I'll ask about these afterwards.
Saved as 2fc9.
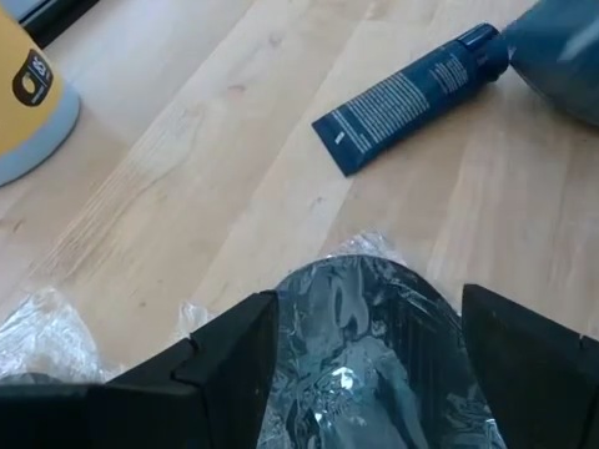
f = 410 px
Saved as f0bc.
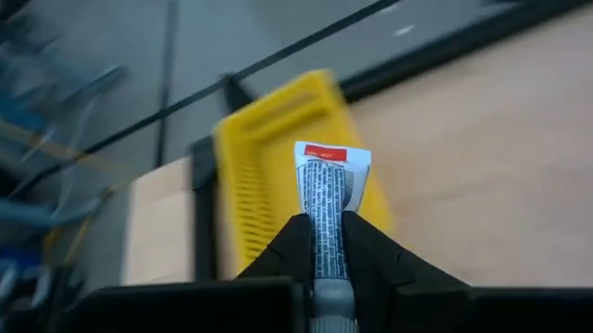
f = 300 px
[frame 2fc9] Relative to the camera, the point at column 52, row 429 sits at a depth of 3.9 centimeters.
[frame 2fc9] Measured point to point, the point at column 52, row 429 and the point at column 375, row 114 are 19.0 centimeters apart.
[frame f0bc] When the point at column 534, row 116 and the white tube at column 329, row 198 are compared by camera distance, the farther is the point at column 534, row 116.
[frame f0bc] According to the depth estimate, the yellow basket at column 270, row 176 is 29.1 centimeters from the camera.
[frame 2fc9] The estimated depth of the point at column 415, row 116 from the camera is 19.7 centimeters.
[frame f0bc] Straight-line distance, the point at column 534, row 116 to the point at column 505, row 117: 1.8 centimeters.
